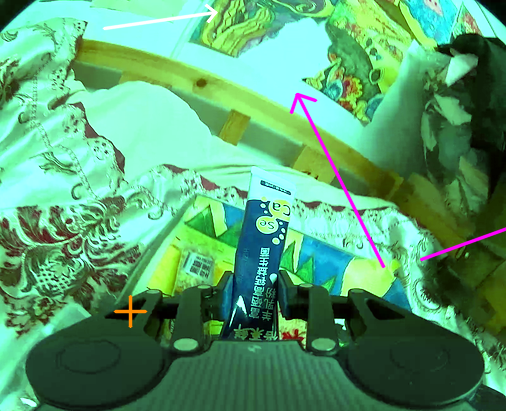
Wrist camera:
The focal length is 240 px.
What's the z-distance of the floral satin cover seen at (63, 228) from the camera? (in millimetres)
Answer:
approx. 166 millimeters
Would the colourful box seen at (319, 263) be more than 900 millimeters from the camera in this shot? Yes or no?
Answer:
no
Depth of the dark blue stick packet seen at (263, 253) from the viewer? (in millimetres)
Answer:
approx. 137 millimeters
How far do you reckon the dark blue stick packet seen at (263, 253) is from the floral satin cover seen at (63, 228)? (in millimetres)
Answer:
approx. 188 millimeters
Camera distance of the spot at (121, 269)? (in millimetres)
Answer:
approx. 184 millimeters
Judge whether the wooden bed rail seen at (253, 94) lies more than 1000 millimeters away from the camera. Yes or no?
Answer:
no
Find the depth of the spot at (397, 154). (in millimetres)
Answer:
approx. 639 millimeters
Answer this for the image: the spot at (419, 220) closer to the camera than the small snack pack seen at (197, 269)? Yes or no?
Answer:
no
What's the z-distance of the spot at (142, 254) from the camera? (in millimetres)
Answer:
approx. 209 millimeters
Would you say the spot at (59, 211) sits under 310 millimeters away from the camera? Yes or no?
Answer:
yes
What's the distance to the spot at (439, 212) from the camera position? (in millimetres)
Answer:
approx. 495 millimeters
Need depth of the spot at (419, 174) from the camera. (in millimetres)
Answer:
approx. 608 millimeters
